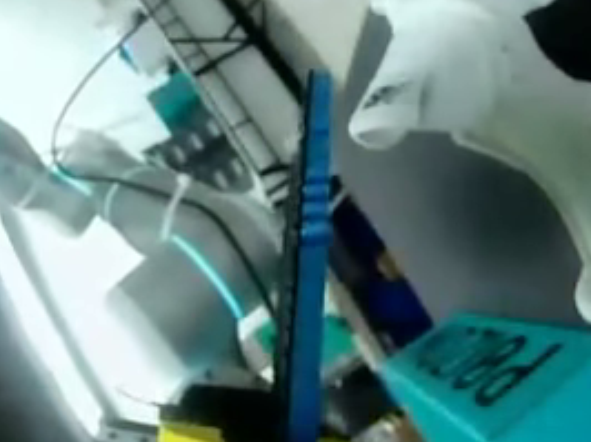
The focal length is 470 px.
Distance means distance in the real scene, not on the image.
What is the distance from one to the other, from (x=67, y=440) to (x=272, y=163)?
2.43 m

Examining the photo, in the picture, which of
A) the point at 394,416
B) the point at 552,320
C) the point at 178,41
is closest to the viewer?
the point at 552,320

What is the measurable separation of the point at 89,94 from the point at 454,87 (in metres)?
3.52

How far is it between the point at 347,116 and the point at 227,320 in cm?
45.9

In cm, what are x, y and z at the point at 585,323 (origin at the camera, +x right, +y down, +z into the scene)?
(28.2, 8.9, 38.5)

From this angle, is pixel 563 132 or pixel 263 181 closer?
pixel 563 132

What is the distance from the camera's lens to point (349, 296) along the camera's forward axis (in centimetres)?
281.8

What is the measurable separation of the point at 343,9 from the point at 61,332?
9.272ft

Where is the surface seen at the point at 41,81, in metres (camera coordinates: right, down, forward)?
(-2.004, -1.188, 3.253)

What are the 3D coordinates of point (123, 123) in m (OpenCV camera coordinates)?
(-1.219, -0.728, 3.164)

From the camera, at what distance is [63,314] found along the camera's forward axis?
309.4 cm

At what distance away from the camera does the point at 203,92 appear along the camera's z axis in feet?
9.25

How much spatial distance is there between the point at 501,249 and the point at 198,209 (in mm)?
329

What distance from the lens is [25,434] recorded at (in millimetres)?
2701

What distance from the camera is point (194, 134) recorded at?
2.88 m

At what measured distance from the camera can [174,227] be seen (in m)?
0.39

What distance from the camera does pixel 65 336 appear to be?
10.084ft

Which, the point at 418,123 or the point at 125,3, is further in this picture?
the point at 125,3

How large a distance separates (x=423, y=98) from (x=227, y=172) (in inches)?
107.14

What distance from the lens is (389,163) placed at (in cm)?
66.7

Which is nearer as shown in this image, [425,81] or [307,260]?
[307,260]

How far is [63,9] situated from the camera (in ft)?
10.90

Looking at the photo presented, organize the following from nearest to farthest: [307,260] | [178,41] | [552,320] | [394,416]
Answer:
1. [307,260]
2. [552,320]
3. [394,416]
4. [178,41]
